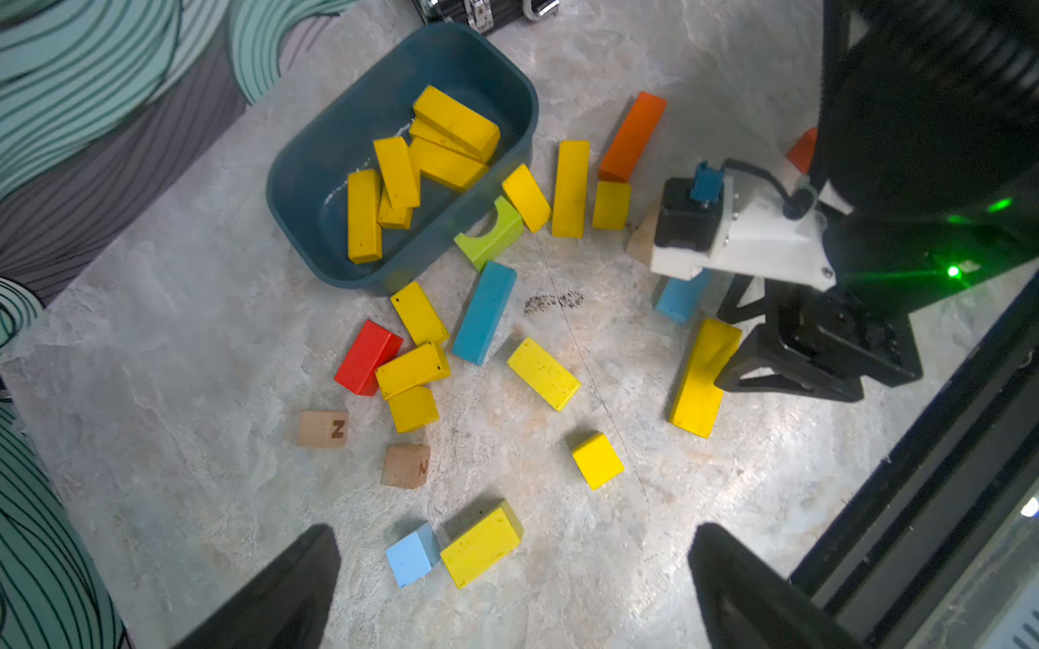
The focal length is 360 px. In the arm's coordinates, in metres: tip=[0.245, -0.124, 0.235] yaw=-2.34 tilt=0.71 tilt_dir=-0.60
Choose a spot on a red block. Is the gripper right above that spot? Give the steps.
Red block: at (366, 356)
Going straight down, the gripper lands at: (552, 452)
Offset right in the picture ≈ -0.160 m
Offset up in the picture ≈ 0.078 m
Picture right, in the arm's axes = (cos(yaw), sin(yaw)) = (cos(-2.34), sin(-2.34)) = (-0.696, -0.718)
Picture up, in the arm's axes = (-sin(yaw), cos(yaw)) = (0.718, -0.696)
Move = offset right · picture right + offset up · picture up = -0.160 · (-0.696, -0.718) + 0.078 · (0.718, -0.696) = (0.167, 0.061) m
Goal = tip + move = (0.245, -0.124) + (0.167, 0.061) = (0.412, -0.063) m
Length of the move = √(0.167² + 0.061²) = 0.178 m
Lined up (within 0.02 m)? 0.178 ≥ 0.02, so no
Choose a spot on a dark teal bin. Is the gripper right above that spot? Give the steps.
Dark teal bin: at (292, 185)
Going straight down, the gripper lands at: (552, 452)
Offset right in the picture ≈ -0.237 m
Offset up in the picture ≈ 0.230 m
Picture right, in the arm's axes = (cos(yaw), sin(yaw)) = (cos(-2.34), sin(-2.34)) = (-0.696, -0.718)
Picture up, in the arm's axes = (-sin(yaw), cos(yaw)) = (0.718, -0.696)
Move = offset right · picture right + offset up · picture up = -0.237 · (-0.696, -0.718) + 0.230 · (0.718, -0.696) = (0.330, 0.010) m
Goal = tip + move = (0.245, -0.124) + (0.330, 0.010) = (0.575, -0.114) m
Length of the move = √(0.330² + 0.010²) = 0.330 m
Lined up (within 0.02 m)? 0.330 ≥ 0.02, so no
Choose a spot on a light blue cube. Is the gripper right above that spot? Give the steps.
Light blue cube: at (414, 553)
Going straight down, the gripper lands at: (552, 452)
Offset right in the picture ≈ -0.108 m
Offset up in the picture ≈ -0.068 m
Picture right, in the arm's axes = (cos(yaw), sin(yaw)) = (cos(-2.34), sin(-2.34)) = (-0.696, -0.718)
Picture up, in the arm's axes = (-sin(yaw), cos(yaw)) = (0.718, -0.696)
Move = offset right · picture right + offset up · picture up = -0.108 · (-0.696, -0.718) + (-0.068) · (0.718, -0.696) = (0.026, 0.125) m
Goal = tip + move = (0.245, -0.124) + (0.026, 0.125) = (0.271, 0.001) m
Length of the move = √(0.026² + 0.125²) = 0.128 m
Lined up (within 0.02 m)? 0.128 ≥ 0.02, so no
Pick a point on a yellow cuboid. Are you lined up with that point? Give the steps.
Yellow cuboid: at (480, 543)
Going straight down, the gripper lands at: (552, 452)
Offset right in the picture ≈ -0.056 m
Offset up in the picture ≈ -0.060 m
Picture right, in the arm's axes = (cos(yaw), sin(yaw)) = (cos(-2.34), sin(-2.34)) = (-0.696, -0.718)
Picture up, in the arm's axes = (-sin(yaw), cos(yaw)) = (0.718, -0.696)
Move = offset right · picture right + offset up · picture up = -0.056 · (-0.696, -0.718) + (-0.060) · (0.718, -0.696) = (-0.004, 0.082) m
Goal = tip + move = (0.245, -0.124) + (-0.004, 0.082) = (0.241, -0.042) m
Length of the move = √((-0.004)² + 0.082²) = 0.082 m
Lined up (within 0.02 m)? 0.082 ≥ 0.02, so no
